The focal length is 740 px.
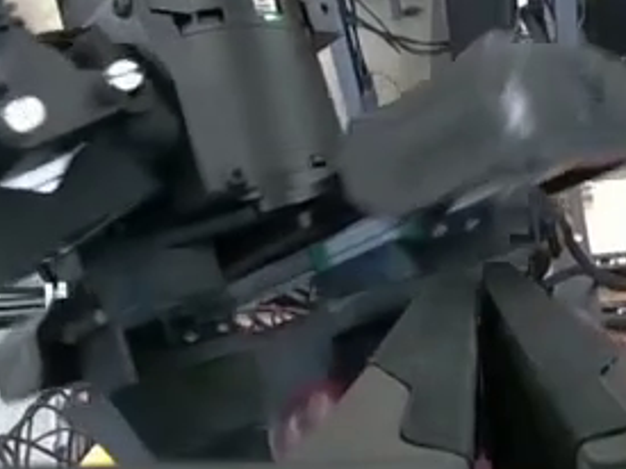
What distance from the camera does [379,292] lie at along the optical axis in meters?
0.16

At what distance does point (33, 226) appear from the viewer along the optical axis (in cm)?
13.6

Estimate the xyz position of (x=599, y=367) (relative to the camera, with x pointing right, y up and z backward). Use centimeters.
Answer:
(2.8, -1.3, -6.9)

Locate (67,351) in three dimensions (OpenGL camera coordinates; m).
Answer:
(-0.065, -0.031, -0.207)

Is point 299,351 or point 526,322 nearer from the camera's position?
point 526,322

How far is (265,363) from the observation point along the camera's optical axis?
174 millimetres

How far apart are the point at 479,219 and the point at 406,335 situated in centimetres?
8.7

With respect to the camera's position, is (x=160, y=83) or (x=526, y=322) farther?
(x=160, y=83)

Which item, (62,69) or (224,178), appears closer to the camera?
(62,69)

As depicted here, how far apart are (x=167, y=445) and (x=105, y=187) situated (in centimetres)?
7.2

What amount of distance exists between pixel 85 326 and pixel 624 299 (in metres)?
0.49

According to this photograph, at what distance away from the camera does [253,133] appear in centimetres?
16.3

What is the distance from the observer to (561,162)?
0.12 metres

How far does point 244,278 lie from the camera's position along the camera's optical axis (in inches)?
6.75

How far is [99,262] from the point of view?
0.17m

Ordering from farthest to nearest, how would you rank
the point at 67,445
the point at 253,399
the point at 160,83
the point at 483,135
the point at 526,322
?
the point at 67,445 > the point at 253,399 > the point at 160,83 > the point at 483,135 > the point at 526,322

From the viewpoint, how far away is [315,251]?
16.3 cm

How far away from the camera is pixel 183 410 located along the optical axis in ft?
0.60

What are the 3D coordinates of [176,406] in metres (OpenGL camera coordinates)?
(-0.032, -0.041, -0.184)

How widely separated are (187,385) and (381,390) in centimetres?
12.3

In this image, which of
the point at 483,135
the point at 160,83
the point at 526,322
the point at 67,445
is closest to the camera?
the point at 526,322

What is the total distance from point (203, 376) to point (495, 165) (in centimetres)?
9.7

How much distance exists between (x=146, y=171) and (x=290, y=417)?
67 millimetres
